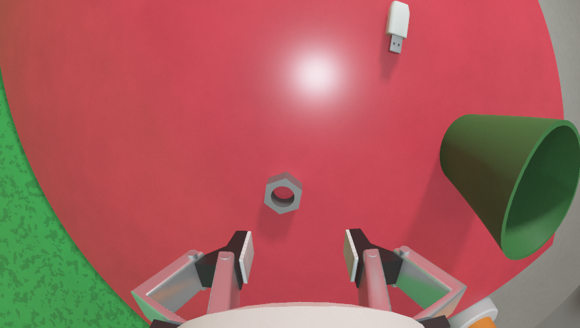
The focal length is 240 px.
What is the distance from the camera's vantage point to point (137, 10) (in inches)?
5.47

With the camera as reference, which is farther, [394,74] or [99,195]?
[99,195]

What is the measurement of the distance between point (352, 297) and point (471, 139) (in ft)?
0.64

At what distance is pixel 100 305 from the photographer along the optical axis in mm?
260

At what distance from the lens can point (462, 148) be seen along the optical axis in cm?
13.1

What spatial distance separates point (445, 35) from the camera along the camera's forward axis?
13.7cm

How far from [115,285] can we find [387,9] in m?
0.45

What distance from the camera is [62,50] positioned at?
0.15 m

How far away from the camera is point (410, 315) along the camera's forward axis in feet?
0.77

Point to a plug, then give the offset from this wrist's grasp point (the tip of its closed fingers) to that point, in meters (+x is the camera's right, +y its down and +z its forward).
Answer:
(397,26), offset (0.067, -0.131, 0.014)

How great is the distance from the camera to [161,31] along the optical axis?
14.6cm

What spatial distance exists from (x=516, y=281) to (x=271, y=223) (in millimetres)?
2418

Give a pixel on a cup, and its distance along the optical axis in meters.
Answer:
(498,168), 0.090 meters

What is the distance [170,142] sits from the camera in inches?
6.89

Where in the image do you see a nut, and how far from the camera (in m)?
[280,202], 0.179 m

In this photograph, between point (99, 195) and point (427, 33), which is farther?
point (99, 195)

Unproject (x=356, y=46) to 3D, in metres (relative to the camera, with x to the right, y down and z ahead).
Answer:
(0.046, -0.080, 0.146)

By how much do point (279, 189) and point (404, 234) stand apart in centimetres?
12.0

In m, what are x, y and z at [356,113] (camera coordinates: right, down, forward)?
(0.046, -0.035, 0.162)
